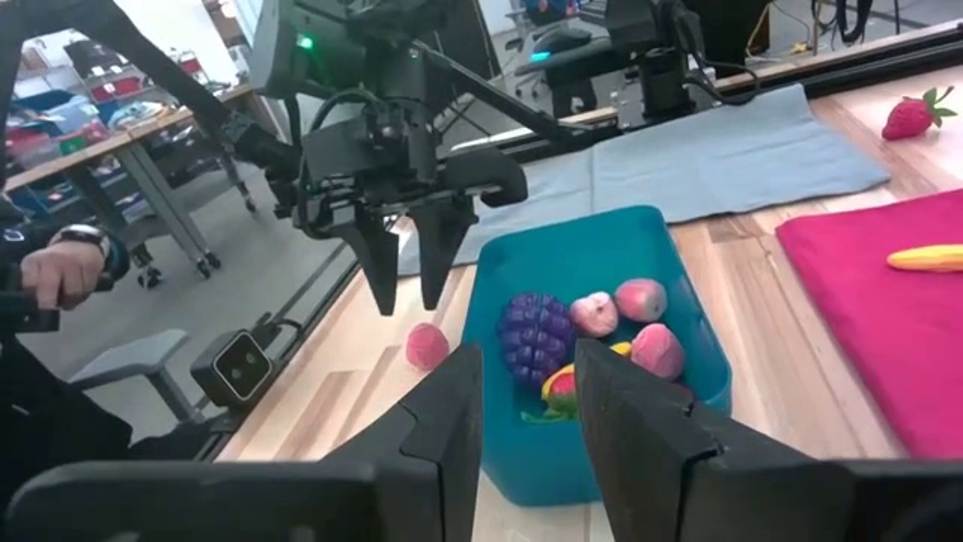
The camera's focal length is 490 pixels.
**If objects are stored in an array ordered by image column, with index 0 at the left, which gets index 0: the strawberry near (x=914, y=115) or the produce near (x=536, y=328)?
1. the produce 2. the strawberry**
1

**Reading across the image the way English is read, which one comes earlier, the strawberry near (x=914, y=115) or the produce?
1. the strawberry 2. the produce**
2

